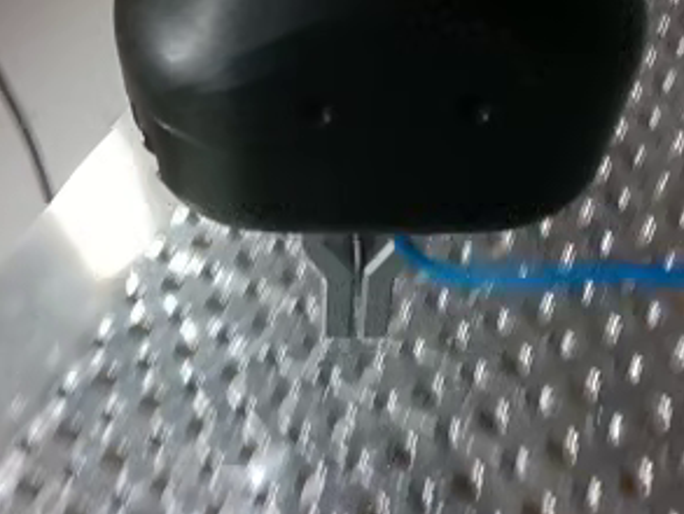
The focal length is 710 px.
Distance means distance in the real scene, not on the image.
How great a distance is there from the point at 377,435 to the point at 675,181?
0.14 metres

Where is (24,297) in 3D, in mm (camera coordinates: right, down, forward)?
(-120, 15, 262)

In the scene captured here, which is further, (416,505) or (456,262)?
(456,262)

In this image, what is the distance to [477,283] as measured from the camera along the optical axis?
240mm

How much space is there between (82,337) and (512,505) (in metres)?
0.15

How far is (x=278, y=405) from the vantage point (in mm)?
224

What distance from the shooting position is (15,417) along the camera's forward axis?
23.3 centimetres

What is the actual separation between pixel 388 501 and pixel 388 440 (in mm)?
18

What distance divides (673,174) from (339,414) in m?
0.14

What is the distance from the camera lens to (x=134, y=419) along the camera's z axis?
228 millimetres

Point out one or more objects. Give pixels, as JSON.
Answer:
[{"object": "blue cable", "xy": [589, 279]}]

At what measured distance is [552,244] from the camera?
0.803 ft

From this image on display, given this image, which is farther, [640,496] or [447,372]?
[447,372]

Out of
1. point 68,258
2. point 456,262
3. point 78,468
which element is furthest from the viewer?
point 68,258

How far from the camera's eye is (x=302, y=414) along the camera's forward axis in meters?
0.22

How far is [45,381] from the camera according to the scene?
0.24 metres

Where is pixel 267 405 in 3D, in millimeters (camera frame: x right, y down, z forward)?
(-24, 48, 225)

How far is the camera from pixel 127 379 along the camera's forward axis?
0.24 m
